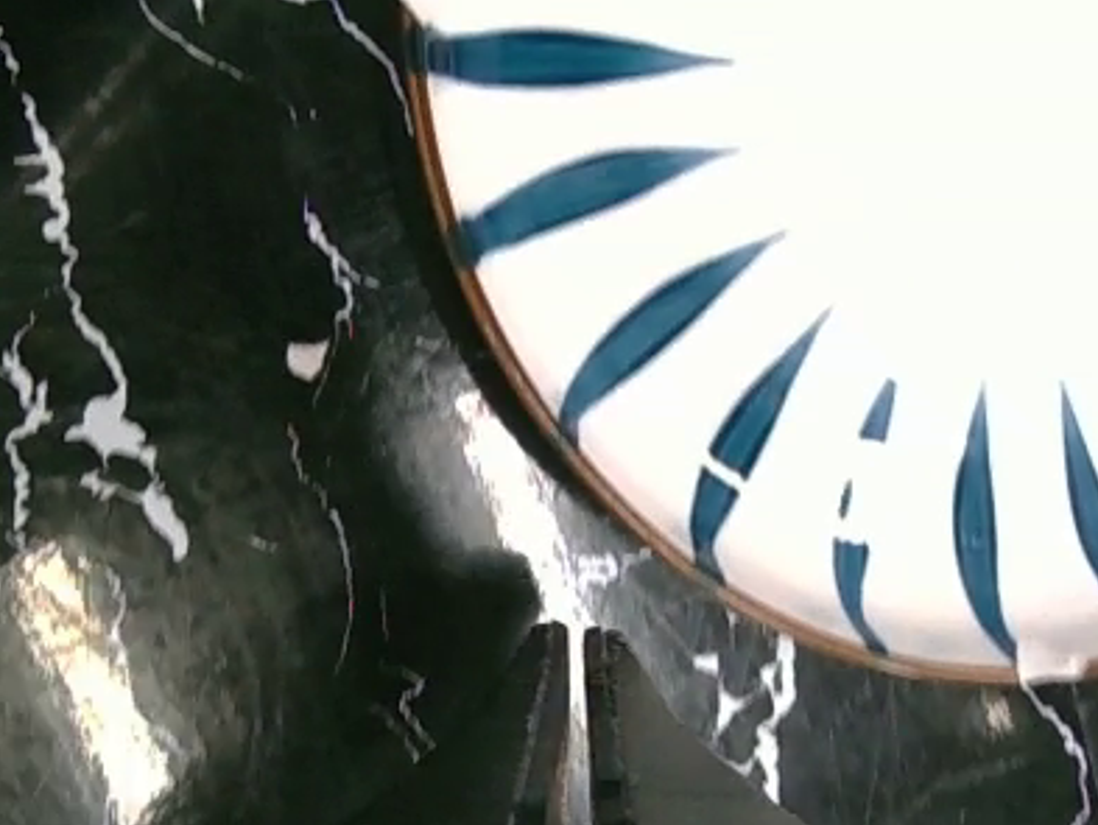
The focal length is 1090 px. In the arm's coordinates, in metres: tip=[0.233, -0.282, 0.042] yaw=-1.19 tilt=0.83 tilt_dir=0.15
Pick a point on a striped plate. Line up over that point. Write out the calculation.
Striped plate: pixel (970, 230)
Spot straight below the gripper: (539, 625)
Offset right in the picture ≈ 0.071 m
Offset up in the picture ≈ 0.067 m
Picture right, in the arm's axes = (cos(yaw), sin(yaw)) = (cos(-1.19), sin(-1.19)) = (0.372, -0.928)
Picture up, in the arm's axes = (-sin(yaw), cos(yaw)) = (0.928, 0.372)
Move = offset right · picture right + offset up · picture up = 0.071 · (0.372, -0.928) + 0.067 · (0.928, 0.372) = (0.089, -0.041) m
Target = tip + move = (0.233, -0.282) + (0.089, -0.041) = (0.322, -0.323) m
Distance to move = √(0.089² + (-0.041)²) = 0.098 m
Lined up already (within 0.02 m)? 0.098 ≥ 0.02, so no
